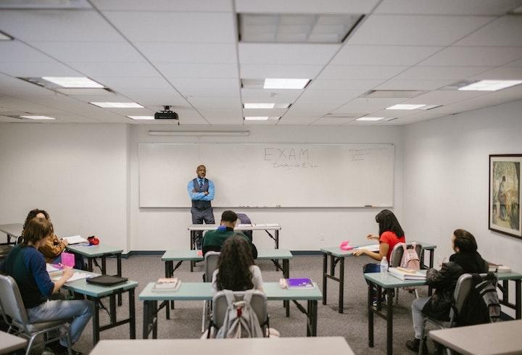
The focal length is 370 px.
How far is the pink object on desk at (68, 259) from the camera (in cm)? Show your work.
Edges: (67, 252), (67, 267)
True size ≈ 16.9 cm
Size in pixels = 267 - 252 = 15 px
Depth = focal length · true size / size in pixels = 370 · 16.9 / 15 = 416.9 cm
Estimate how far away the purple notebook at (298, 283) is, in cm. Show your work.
Edges: (287, 282), (312, 282)
True size ≈ 23.2 cm
Size in pixels = 312 - 287 = 25 px
Depth = focal length · true size / size in pixels = 370 · 23.2 / 25 = 343.4 cm
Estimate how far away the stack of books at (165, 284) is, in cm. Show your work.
Edges: (153, 285), (180, 284)
True size ≈ 23.2 cm
Size in pixels = √((180 - 153)² + (285 - 284)²) = 27 px
Depth = focal length · true size / size in pixels = 370 · 23.2 / 27 = 317.9 cm
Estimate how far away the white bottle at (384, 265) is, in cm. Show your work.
Edges: (384, 256), (384, 272)
True size ≈ 17.1 cm
Size in pixels = 272 - 256 = 16 px
Depth = focal length · true size / size in pixels = 370 · 17.1 / 16 = 395.4 cm
